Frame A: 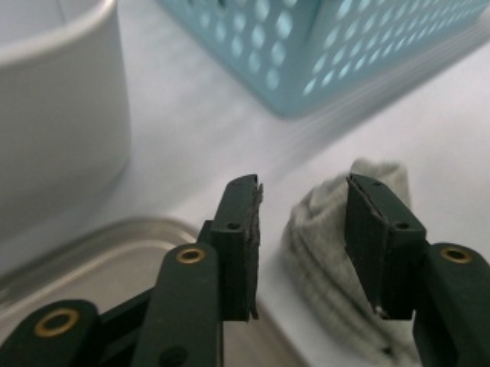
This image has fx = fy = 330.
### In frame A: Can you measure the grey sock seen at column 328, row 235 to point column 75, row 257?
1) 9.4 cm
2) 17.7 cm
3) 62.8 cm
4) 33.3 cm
1

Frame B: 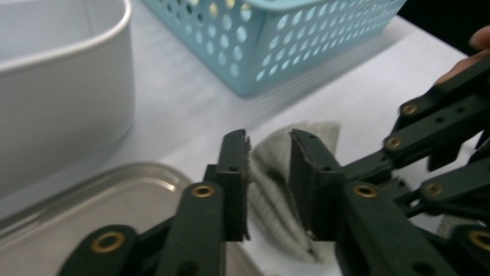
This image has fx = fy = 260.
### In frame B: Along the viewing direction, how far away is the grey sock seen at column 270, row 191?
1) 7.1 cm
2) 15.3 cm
2

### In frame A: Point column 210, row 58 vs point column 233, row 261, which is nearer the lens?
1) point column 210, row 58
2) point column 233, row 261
2

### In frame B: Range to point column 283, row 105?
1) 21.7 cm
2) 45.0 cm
1

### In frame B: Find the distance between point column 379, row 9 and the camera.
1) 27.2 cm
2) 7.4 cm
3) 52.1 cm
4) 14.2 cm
1

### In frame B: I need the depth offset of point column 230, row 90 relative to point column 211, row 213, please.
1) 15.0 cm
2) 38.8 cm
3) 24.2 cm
1

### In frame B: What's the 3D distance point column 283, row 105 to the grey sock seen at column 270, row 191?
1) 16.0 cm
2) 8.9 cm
2

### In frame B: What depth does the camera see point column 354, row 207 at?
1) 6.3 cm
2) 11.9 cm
1

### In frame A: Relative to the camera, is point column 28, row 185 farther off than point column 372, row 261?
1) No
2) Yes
2

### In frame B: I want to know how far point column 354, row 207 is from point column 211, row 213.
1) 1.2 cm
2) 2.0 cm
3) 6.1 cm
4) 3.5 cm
4

